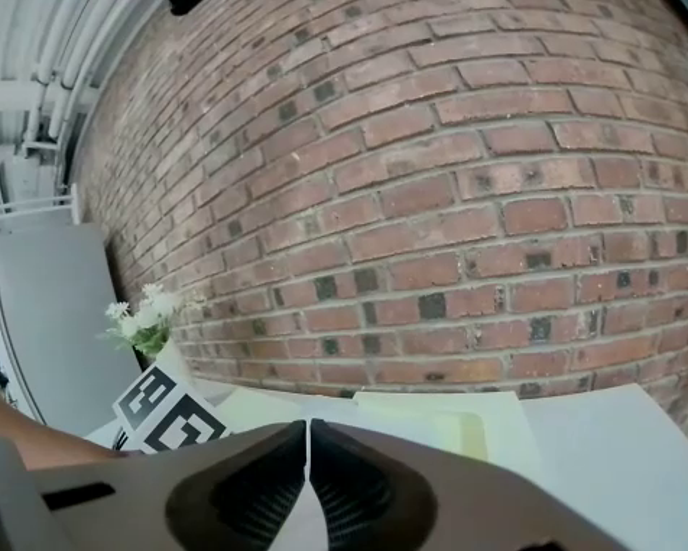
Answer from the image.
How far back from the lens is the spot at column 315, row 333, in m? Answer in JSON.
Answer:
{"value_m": 0.419}
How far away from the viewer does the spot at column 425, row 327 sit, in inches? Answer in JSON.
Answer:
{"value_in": 13.8}
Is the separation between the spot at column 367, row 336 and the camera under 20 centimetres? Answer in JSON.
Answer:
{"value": false}
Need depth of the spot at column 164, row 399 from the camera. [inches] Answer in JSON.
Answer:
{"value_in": 4.4}
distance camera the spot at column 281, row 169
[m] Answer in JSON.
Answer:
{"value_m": 0.393}
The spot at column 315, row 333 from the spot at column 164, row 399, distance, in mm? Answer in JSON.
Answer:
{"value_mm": 317}
